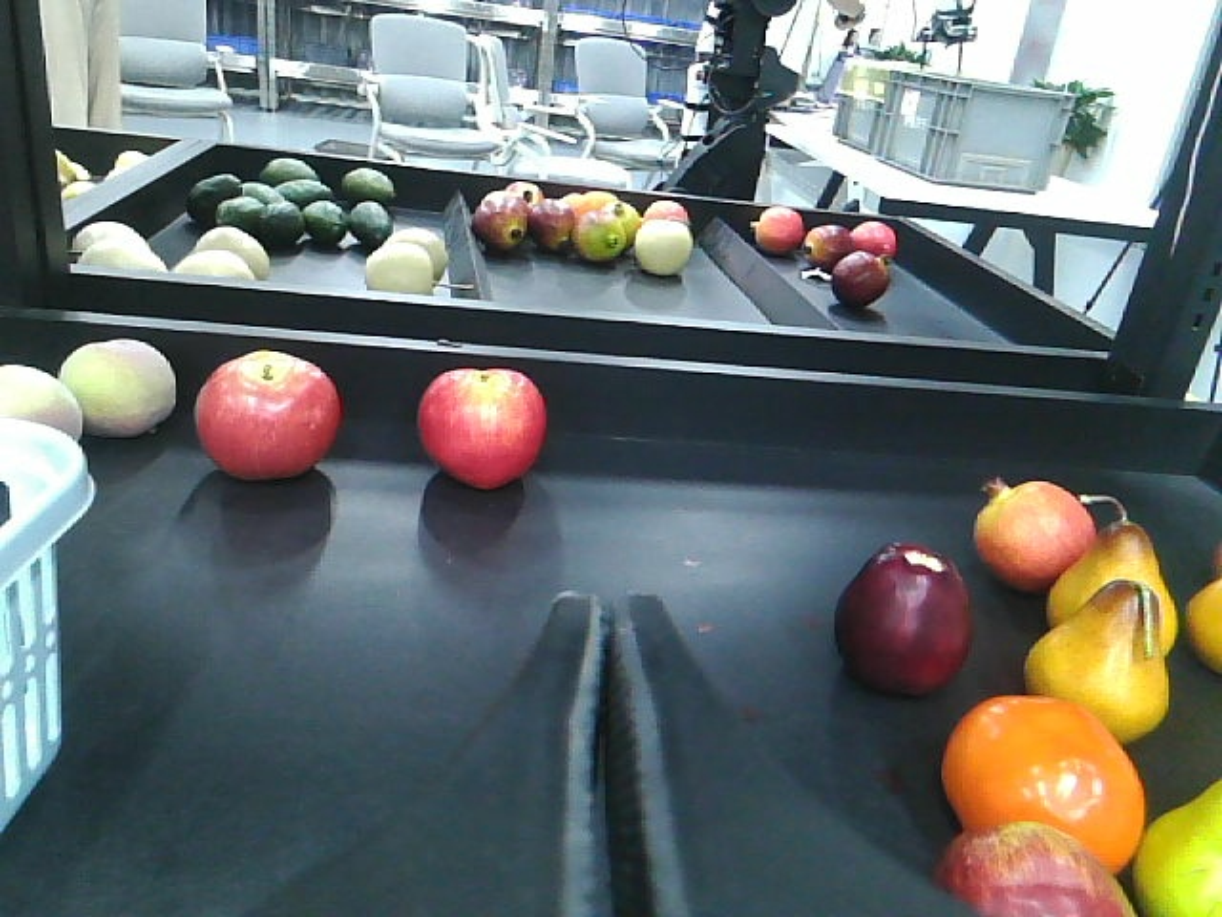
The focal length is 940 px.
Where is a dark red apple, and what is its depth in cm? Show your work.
Location: (905, 616)
Edge pixels: (903, 543), (903, 694)
Span in the image = 694 - 543 = 151 px
Actual span ≈ 8.6 cm
Depth = focal length · actual span / span in the image = 940 · 8.6 / 151 = 53.5 cm
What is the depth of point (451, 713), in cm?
50.6
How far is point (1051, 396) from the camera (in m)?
0.886
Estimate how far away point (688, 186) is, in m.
2.533
